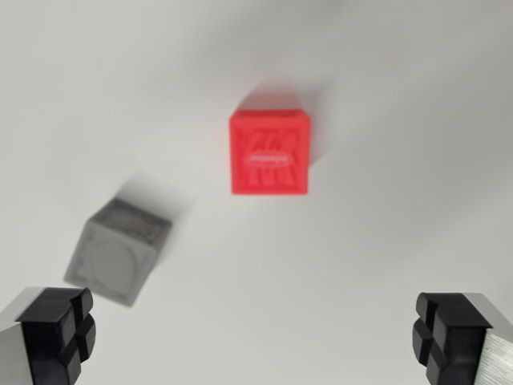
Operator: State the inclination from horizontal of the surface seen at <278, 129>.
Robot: 4 deg.
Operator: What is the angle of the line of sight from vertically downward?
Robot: 18 deg.
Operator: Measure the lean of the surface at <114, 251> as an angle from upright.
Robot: 88 deg.
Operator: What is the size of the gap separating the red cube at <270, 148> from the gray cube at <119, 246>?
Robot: 2.8 inches.
